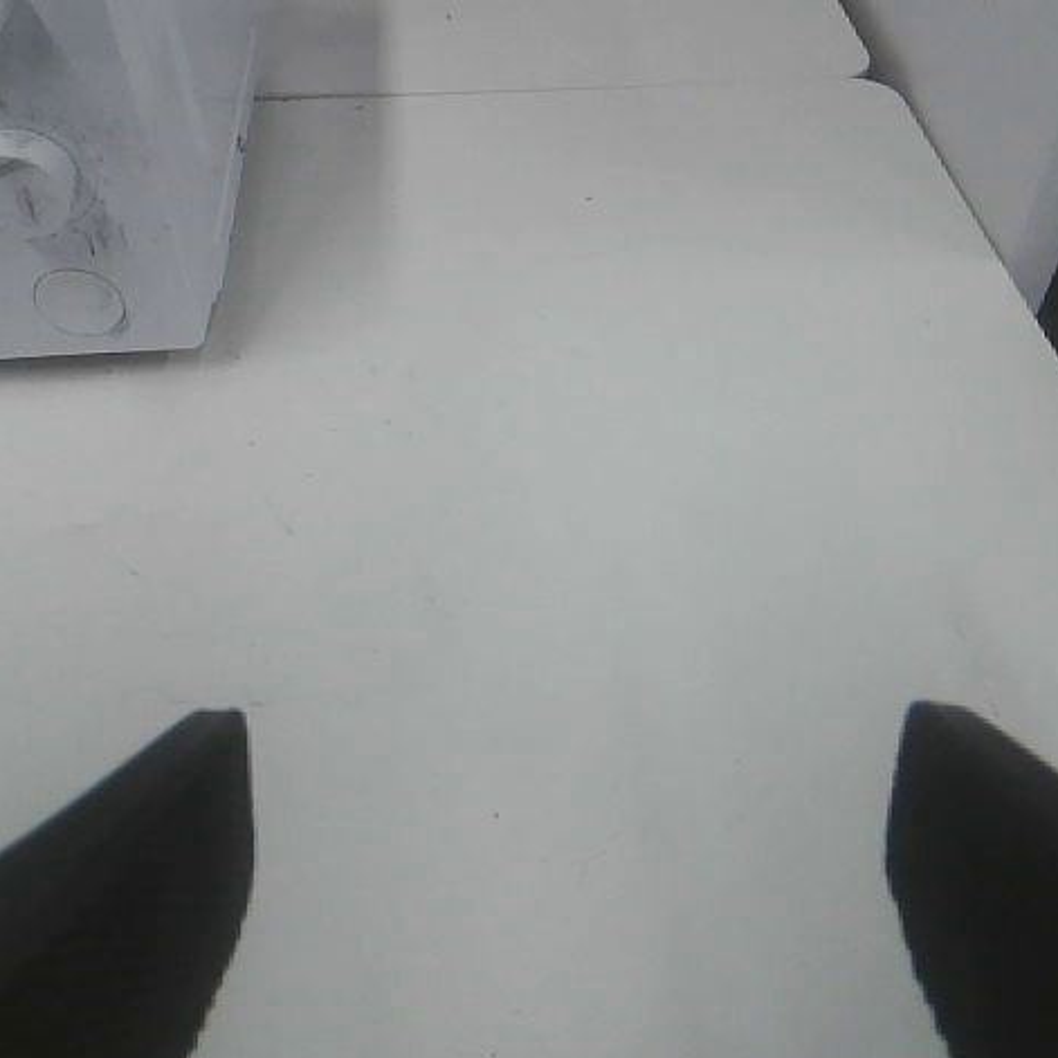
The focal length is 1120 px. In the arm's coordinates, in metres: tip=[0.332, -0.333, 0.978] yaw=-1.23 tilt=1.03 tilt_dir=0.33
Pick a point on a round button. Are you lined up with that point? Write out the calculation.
Round button: at (75, 302)
Spot straight below the gripper: below the picture
Offset right in the picture ≈ -0.197 m
Offset up in the picture ≈ 0.312 m
Picture right, in the arm's axes = (cos(yaw), sin(yaw)) = (cos(-1.23), sin(-1.23)) = (0.334, -0.942)
Picture up, in the arm's axes = (-sin(yaw), cos(yaw)) = (0.942, 0.334)
Move = offset right × picture right + offset up × picture up = -0.197 × (0.334, -0.942) + 0.312 × (0.942, 0.334) = (0.228, 0.290) m
Goal = tip + move = (0.332, -0.333) + (0.228, 0.290) = (0.560, -0.043) m
Distance to move = √(0.228² + 0.290²) = 0.369 m
Lined up (within 0.02 m)? 0.369 ≥ 0.02, so no
